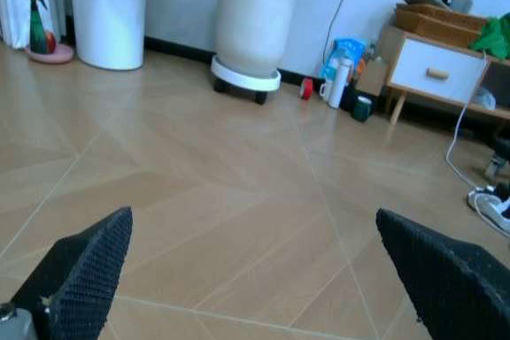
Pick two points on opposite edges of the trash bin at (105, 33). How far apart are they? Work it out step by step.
Real size ≈ 34.3 cm
Opposite edges: (75, 33), (143, 33)
Apparent size = 143 − 75 = 68 px
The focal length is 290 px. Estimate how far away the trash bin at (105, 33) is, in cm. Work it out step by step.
Distance = focal length × real size / apparent size = 290 × 34.3 / 68 = 146.3 cm
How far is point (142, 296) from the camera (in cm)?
59.8
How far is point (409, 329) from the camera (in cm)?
67.3
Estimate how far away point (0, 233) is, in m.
0.635
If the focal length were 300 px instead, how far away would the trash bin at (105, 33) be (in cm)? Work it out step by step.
Distance = focal length × real size / apparent size = 300 × 34.3 / 68 = 151.3 cm
